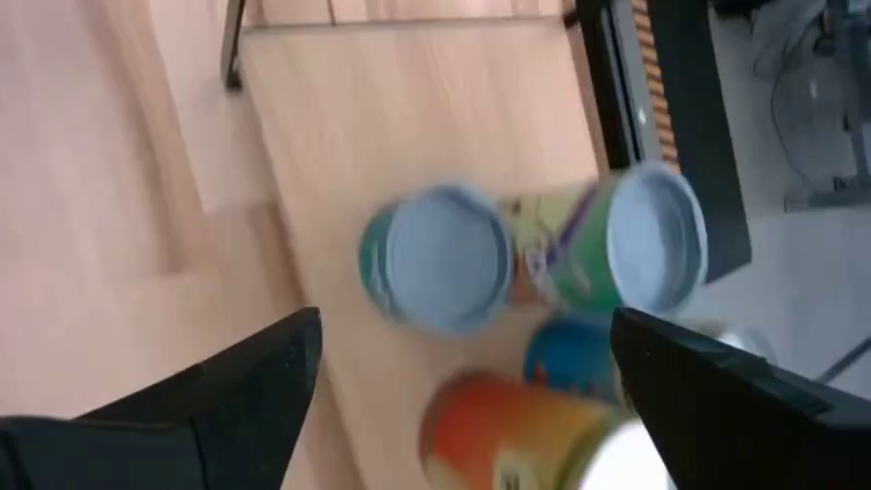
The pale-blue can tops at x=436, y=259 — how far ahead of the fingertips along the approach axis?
About 8.8 cm.
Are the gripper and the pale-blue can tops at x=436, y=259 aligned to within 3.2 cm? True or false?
true
